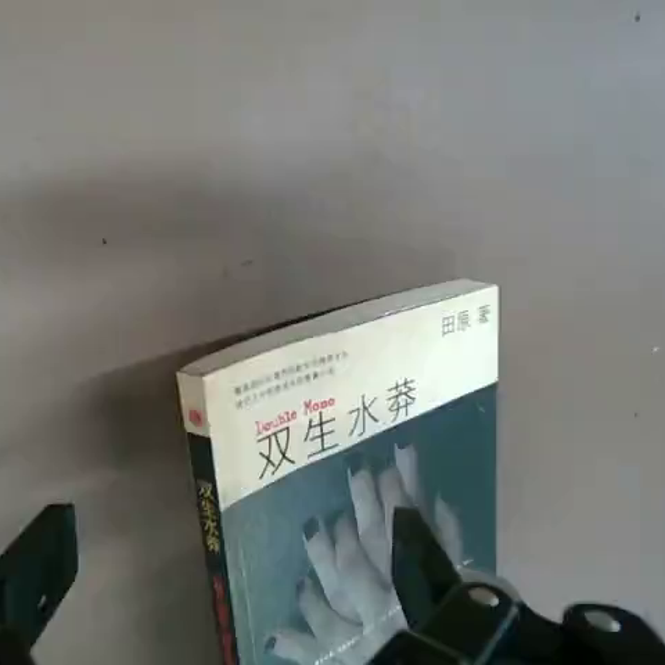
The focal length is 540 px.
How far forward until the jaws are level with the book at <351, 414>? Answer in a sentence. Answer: The gripper's remaining advance to be level with the book at <351, 414> is 0.065 m.
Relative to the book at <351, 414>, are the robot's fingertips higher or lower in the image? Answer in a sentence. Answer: The robot's fingertips are lower in the image.
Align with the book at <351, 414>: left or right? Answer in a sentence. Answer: In the photo, the book at <351, 414> is found to the right of the gripper.
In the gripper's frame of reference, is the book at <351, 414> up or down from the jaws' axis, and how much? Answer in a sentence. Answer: To line the gripper up with the book at <351, 414> in its own frame, it must move 0.012 m up.
